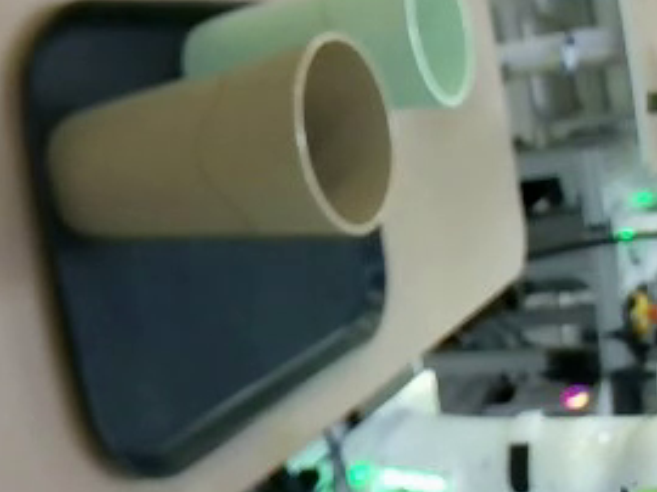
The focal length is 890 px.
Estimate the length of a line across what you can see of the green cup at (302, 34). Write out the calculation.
Actual span ≈ 17.0 cm
Edge pixels: (187, 40), (468, 26)
Span in pixels = √((468 - 187)² + (40 - 26)²) = 281 px
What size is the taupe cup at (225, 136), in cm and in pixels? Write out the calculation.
Actual span ≈ 16.8 cm
Edge pixels: (49, 139), (390, 134)
Span in pixels = √((390 - 49)² + (139 - 134)²) = 341 px
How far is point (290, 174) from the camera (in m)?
0.350
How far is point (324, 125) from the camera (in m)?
0.424
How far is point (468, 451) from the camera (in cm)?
93.5
